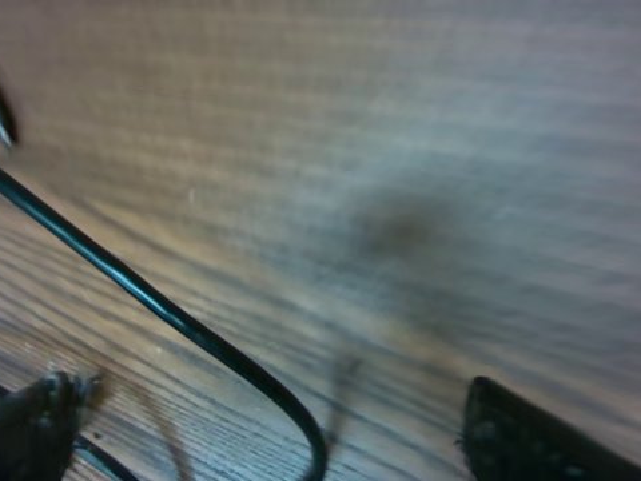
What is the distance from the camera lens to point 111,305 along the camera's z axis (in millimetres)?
153

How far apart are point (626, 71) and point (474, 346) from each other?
0.086 metres

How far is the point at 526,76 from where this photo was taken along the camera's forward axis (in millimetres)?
130

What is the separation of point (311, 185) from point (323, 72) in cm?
3.7

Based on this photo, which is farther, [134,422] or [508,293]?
[134,422]

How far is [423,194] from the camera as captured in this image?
0.135 m

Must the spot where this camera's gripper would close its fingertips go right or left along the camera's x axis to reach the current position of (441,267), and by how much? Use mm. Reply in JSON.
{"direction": "right", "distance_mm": 45}

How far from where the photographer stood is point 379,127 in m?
0.137

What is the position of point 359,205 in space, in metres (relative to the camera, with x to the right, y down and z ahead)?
(0.012, -0.011, 0.138)

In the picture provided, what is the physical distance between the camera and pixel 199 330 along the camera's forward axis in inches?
5.74

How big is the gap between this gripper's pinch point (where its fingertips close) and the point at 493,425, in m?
0.043

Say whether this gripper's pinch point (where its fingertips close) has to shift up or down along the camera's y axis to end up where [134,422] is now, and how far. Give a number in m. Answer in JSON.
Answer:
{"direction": "down", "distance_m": 0.032}

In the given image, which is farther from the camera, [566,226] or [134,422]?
[134,422]

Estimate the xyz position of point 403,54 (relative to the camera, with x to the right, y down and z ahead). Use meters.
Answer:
(0.025, -0.058, 0.136)

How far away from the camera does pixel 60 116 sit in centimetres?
15.9

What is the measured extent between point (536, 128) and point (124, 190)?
0.446 feet

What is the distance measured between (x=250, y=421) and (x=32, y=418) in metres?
0.083

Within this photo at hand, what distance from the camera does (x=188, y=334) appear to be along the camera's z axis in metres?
0.146

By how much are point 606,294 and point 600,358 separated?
18 mm

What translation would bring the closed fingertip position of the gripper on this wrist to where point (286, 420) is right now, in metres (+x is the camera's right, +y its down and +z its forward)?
(-0.002, 0.024, 0.047)

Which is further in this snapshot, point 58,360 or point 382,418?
point 58,360

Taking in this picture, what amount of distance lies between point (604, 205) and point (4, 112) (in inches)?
8.43

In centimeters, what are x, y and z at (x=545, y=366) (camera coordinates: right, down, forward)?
(6.3, 3.5, 12.8)

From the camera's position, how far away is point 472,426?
96 mm

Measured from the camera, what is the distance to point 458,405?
0.132m
